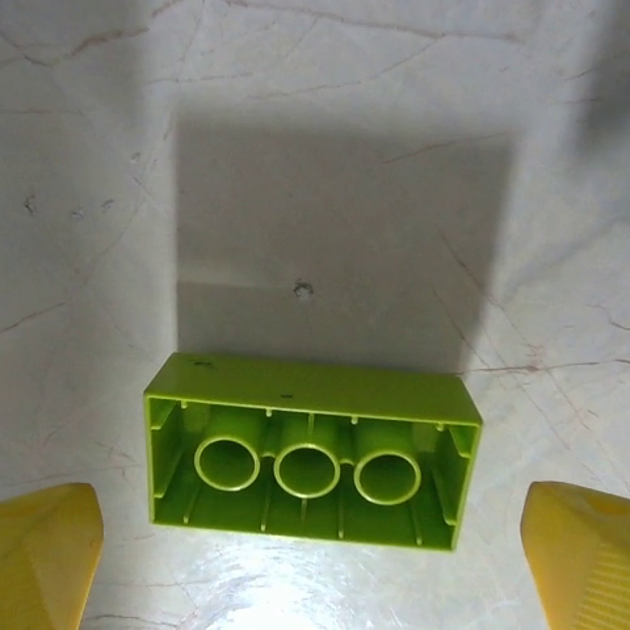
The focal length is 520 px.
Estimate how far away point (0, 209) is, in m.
0.11
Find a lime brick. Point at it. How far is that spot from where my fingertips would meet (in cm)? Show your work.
Where the fingertips would meet: at (310, 511), depth ≈ 9.3 cm
Lime brick: at (311, 453), depth ≈ 11.0 cm
Forward = object depth − fingertip depth = 11.0 − 9.3 = 1.7 cm
Right of the fingertips ≈ 0.0 cm
Down from the fingertips ≈ -0.6 cm
Distance = √(forward² + right² + down²) = √(1.7² + 0.0² + (-0.6)²) = 1.8 cm
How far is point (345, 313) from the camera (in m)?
0.11
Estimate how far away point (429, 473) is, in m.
0.11
